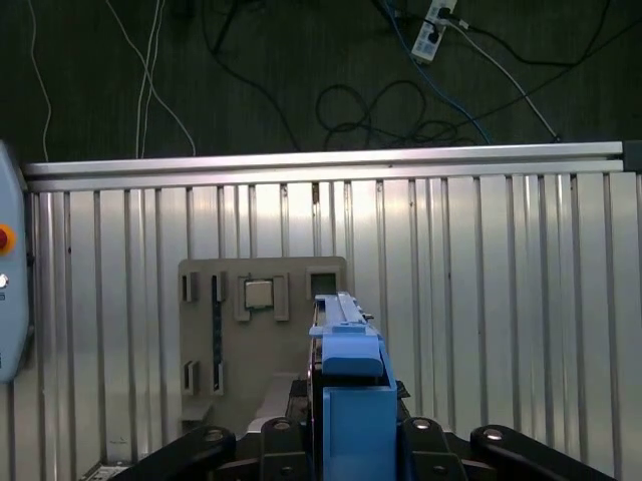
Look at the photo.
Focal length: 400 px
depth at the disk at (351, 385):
120 millimeters
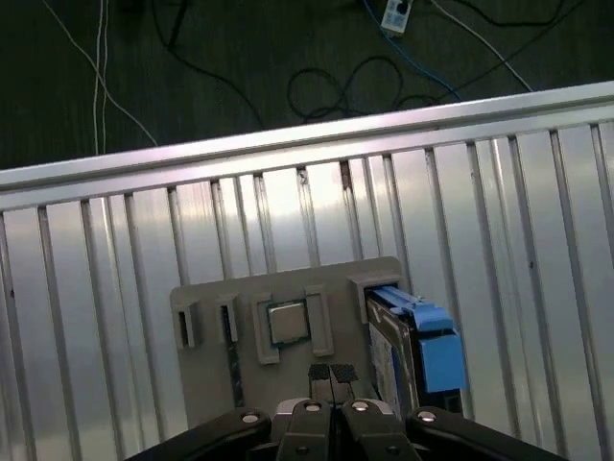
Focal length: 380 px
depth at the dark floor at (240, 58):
1194 millimeters
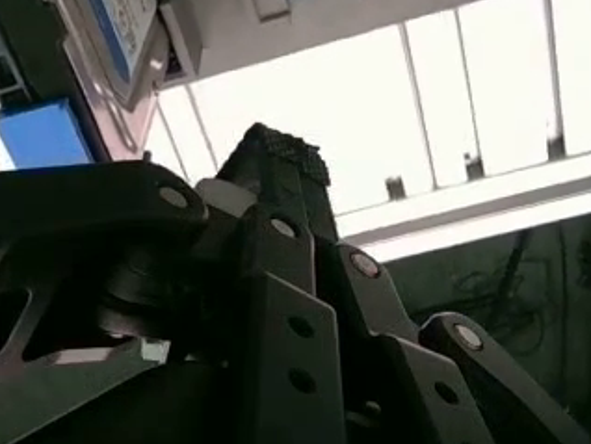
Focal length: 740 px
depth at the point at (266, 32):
324 millimeters
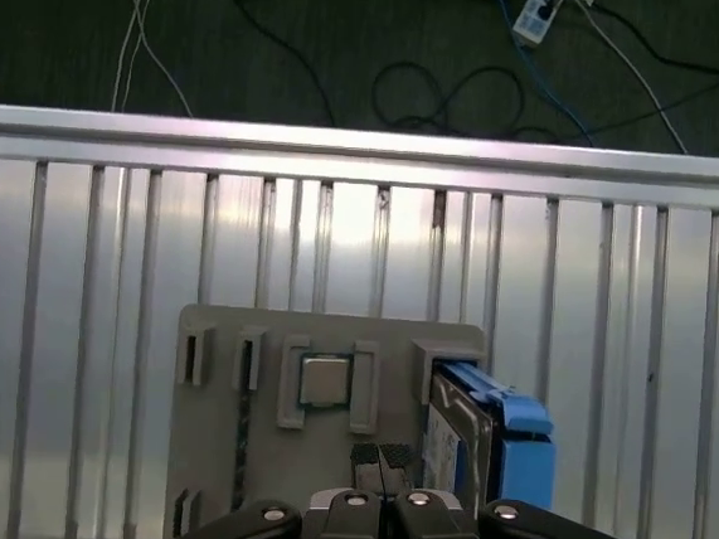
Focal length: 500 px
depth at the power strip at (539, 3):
1203 millimeters
